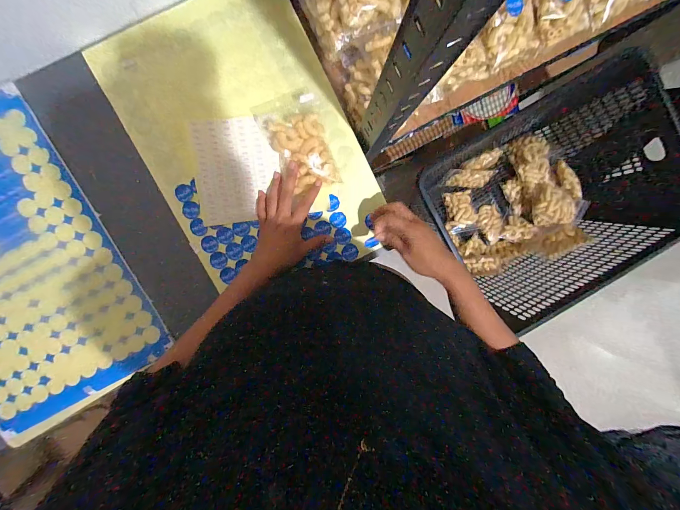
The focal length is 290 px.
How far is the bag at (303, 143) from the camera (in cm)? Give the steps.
Edge pixels: (285, 94), (336, 184)
True size ≈ 16.1 cm
Size in the image = √((336 − 285)² + (184 − 94)²) = 103 px
Distance = focal length × true size ÷ size in the image = 290 × 16.1 ÷ 103 = 45.3 cm
